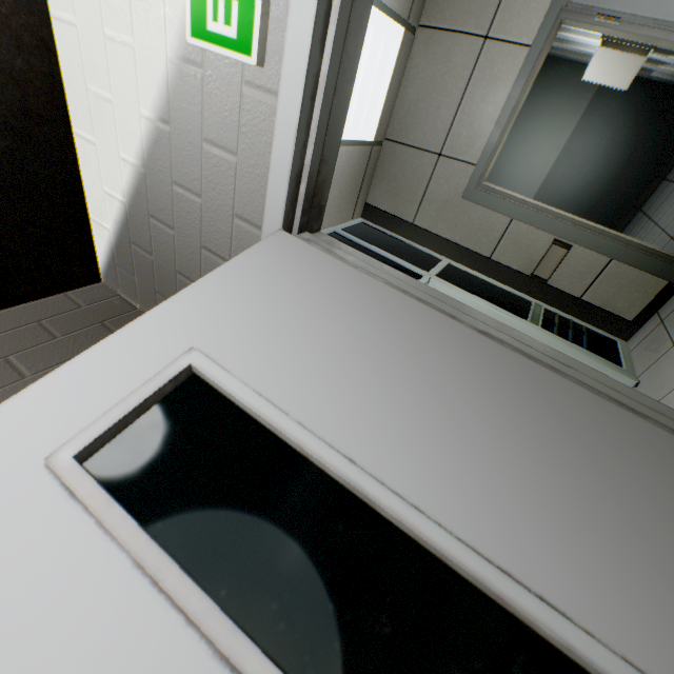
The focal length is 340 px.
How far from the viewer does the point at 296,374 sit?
74 cm

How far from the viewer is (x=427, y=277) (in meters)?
3.49

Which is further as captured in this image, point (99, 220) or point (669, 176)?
point (669, 176)

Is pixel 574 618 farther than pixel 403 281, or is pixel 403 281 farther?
pixel 403 281

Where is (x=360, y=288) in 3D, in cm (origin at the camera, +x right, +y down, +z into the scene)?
(7, -14, 94)

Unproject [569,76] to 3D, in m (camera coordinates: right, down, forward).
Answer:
(3.83, -4.30, 5.55)

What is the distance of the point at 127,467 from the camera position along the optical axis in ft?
2.00

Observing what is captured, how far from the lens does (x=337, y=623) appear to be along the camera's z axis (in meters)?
0.50

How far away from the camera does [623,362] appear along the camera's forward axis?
3.11 m

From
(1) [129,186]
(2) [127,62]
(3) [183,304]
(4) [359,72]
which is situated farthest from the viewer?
(4) [359,72]

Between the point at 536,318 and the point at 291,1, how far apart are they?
3.44 meters

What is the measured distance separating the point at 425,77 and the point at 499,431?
4027 millimetres

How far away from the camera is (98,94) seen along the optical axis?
135 centimetres

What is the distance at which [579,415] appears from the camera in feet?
2.47

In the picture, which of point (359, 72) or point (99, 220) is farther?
point (359, 72)

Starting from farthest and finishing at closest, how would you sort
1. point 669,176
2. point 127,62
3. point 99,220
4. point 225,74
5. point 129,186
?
point 669,176 → point 99,220 → point 129,186 → point 127,62 → point 225,74

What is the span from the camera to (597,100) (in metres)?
5.50

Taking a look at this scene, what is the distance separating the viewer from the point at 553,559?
57 centimetres

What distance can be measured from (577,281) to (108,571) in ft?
14.0

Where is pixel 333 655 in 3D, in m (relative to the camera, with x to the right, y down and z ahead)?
(-0.01, 0.46, 0.48)

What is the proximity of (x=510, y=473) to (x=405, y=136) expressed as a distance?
13.3 ft

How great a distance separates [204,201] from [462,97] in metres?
3.32

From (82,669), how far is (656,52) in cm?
628
